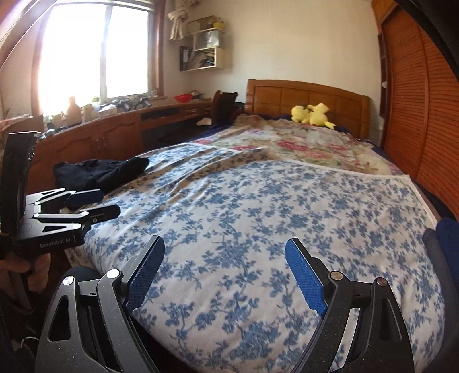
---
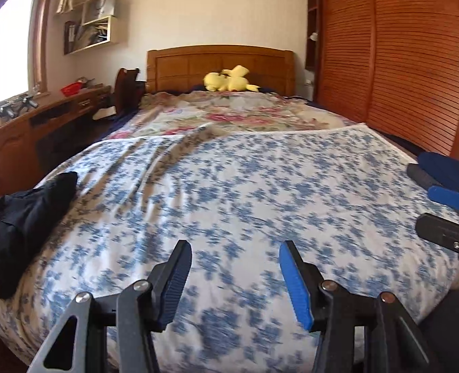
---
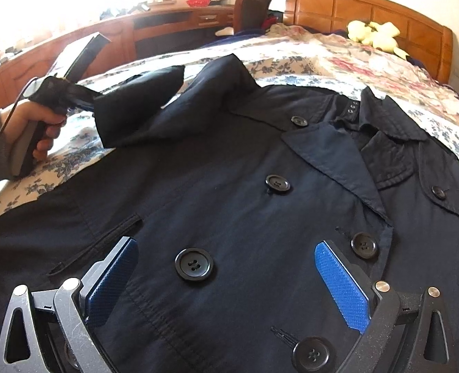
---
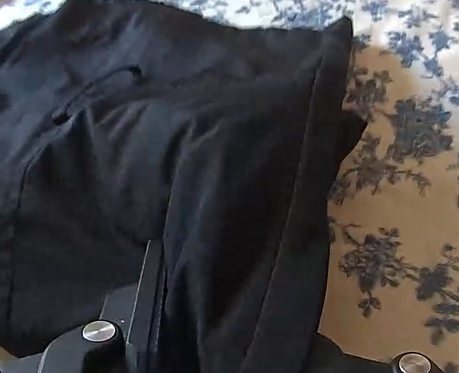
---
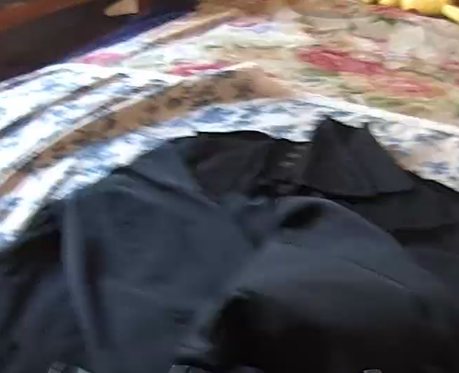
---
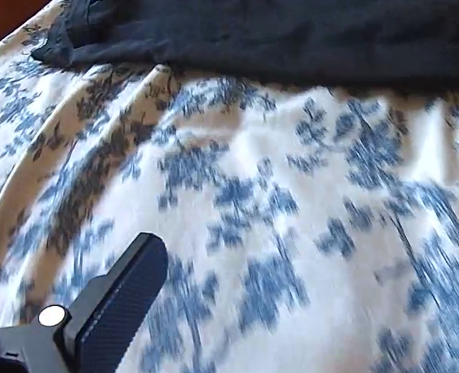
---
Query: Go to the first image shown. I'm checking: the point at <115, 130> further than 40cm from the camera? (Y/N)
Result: Y
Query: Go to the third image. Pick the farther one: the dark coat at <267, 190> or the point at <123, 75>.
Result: the point at <123, 75>
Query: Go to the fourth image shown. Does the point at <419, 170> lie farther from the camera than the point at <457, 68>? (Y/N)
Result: N
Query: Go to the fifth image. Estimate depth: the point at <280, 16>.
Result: about 138.9cm
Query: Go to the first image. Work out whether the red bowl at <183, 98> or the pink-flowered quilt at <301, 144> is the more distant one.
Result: the red bowl
